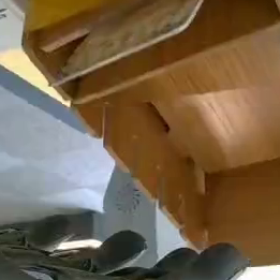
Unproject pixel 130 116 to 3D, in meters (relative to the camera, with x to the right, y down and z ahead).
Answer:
(-0.006, -0.013, 0.253)

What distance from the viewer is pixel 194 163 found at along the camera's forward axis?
29.6 centimetres

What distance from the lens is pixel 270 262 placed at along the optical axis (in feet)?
0.844

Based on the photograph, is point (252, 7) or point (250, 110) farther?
point (250, 110)

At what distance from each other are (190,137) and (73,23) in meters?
0.119

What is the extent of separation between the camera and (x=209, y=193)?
294mm

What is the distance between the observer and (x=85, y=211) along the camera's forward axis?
3454 millimetres

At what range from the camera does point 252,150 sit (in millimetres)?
276

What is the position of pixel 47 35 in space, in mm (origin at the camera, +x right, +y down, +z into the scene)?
(-39, -45, 195)

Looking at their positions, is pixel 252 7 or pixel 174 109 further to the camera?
pixel 174 109

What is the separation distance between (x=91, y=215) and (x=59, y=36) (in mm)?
3308

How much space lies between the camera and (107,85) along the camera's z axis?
0.662ft

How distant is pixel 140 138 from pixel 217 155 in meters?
0.056

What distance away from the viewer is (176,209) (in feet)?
0.886

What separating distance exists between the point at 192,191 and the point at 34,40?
0.143 metres

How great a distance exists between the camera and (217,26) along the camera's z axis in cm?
17.6
